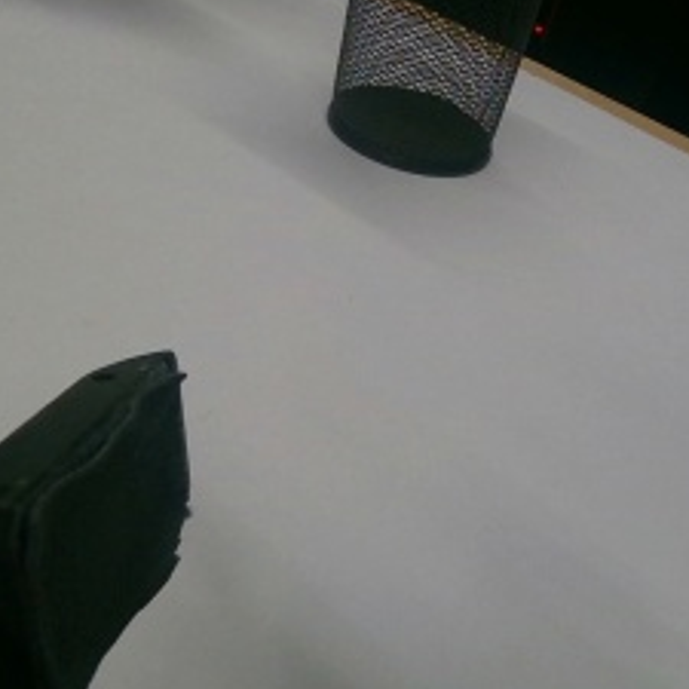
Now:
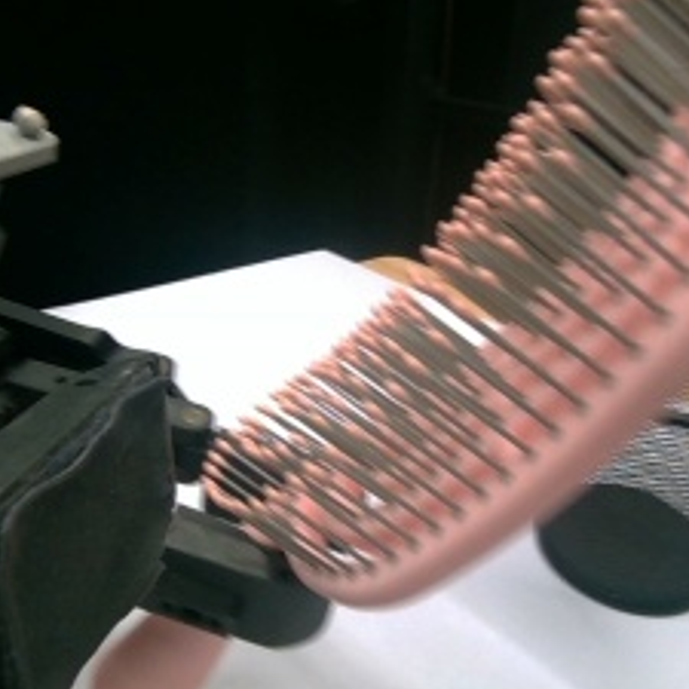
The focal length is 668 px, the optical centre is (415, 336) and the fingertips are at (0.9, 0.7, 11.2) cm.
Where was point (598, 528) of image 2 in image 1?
[383, 110]
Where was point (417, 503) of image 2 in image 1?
out of view
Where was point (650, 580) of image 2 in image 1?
[432, 147]
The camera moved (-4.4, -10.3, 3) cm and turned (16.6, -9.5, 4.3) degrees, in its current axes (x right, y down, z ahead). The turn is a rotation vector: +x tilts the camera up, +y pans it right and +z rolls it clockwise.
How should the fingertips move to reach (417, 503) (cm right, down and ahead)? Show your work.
Same point in image 1: out of view, so can't triangulate
Depth ~ 10.0 cm
Right of the camera = (x - centre x) * depth / focal length = (417 - 415) * 10.0 / 668 = 0.0 cm
Down from the camera = (y - centre y) * depth / focal length = (503 - 336) * 10.0 / 668 = 2.5 cm
From the fingertips = (right, down, depth) - fingertips = (0.0, 2.5, 10.0) - (0.9, 0.7, 11.2) = (-0.9, 1.8, -1.2) cm
If I closed now, would that point be between the fingertips? maybe
